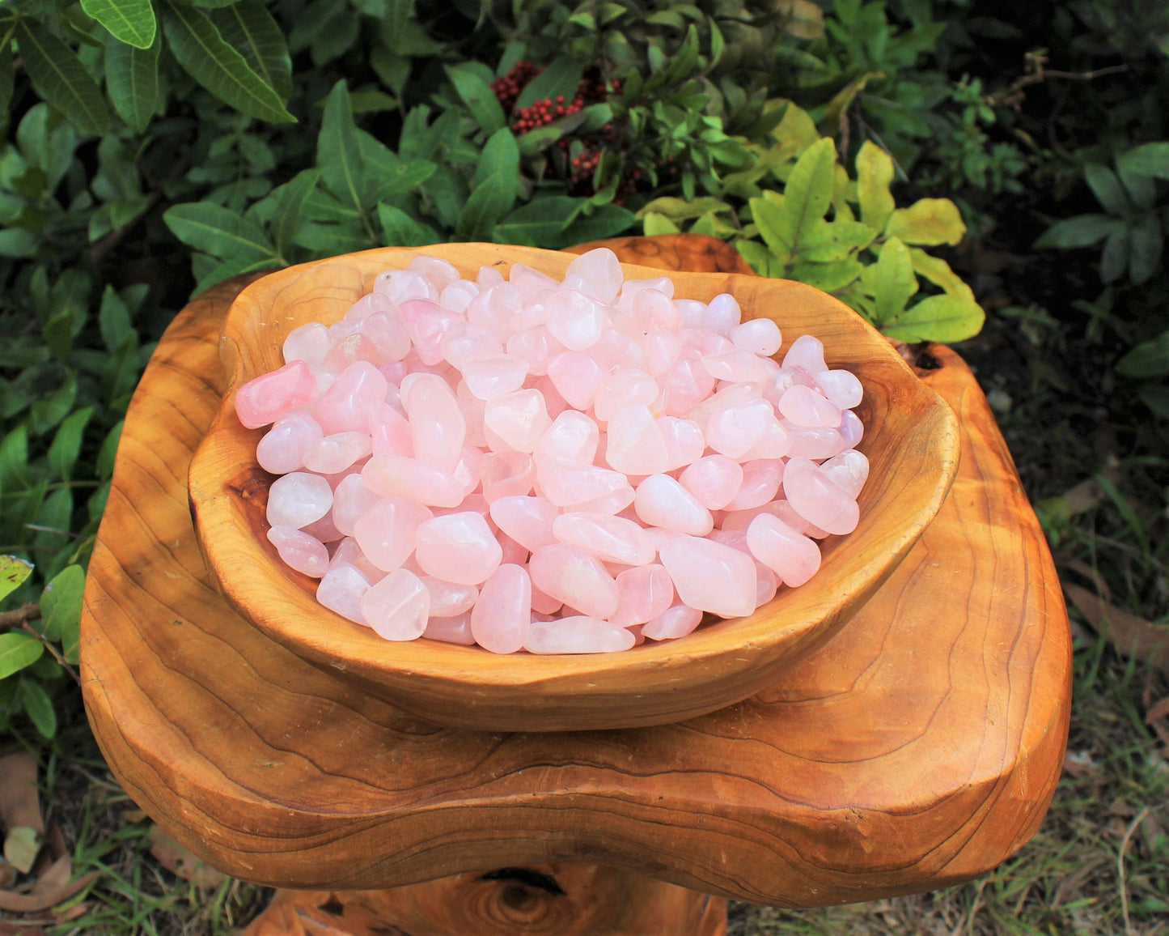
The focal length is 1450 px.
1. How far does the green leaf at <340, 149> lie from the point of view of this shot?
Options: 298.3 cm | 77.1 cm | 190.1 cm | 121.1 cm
77.1 cm
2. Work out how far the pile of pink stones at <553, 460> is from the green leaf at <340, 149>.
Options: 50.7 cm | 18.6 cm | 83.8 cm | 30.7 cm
30.7 cm
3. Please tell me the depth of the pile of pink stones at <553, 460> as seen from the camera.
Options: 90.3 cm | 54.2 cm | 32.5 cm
54.2 cm
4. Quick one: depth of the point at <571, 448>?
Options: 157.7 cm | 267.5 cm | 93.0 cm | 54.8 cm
54.8 cm
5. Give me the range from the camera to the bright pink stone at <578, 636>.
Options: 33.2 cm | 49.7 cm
49.7 cm
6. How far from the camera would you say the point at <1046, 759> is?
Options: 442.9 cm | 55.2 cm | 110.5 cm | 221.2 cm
55.2 cm
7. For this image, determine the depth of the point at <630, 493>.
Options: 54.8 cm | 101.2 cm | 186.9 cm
54.8 cm
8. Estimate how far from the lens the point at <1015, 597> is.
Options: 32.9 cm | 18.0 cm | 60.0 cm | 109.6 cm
60.0 cm
